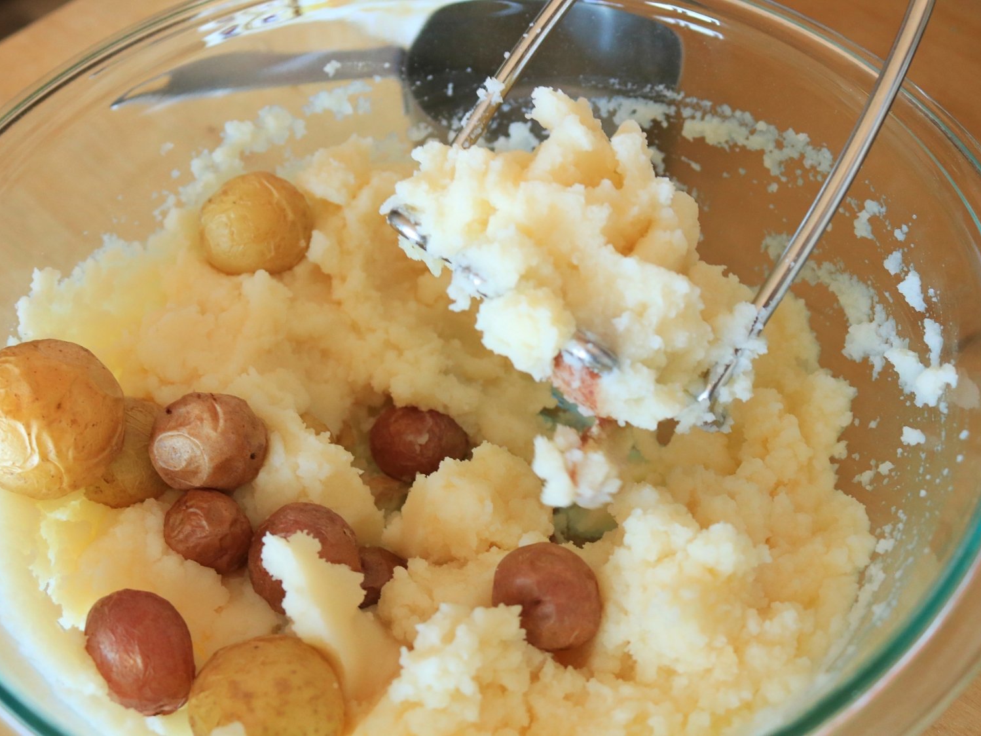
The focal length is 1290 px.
Find the depth of the yellow skinned baby potato at (44, 418). A rough figure will do. Tell me briefly. Somewhere near 0.29m.
Find the depth of the red skinned baby potato at (140, 651). A rough figure will do. Tell me briefly. Somewhere near 0.27m.
Find the depth of the surface at (642, 378). A rough figure will do. Tell me briefly. Somewhere near 0.28m.
Find the depth of the surface at (793, 176). A rough figure will do. Tell me briefly. Somewhere near 0.35m.
Find the depth of the surface at (232, 444). A rough figure will do. Tell me briefly. Somewhere near 0.31m.
Find the depth of the surface at (452, 230). A rough figure will do. Tell me briefly. Somewhere near 0.29m.
